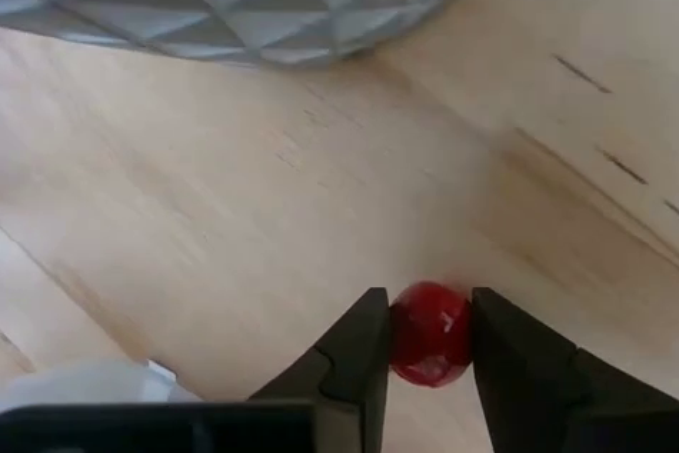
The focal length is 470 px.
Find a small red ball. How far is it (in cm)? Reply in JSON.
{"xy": [430, 333], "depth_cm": 10.1}
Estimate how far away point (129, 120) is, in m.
0.149
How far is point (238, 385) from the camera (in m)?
0.153
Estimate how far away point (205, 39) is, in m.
0.072
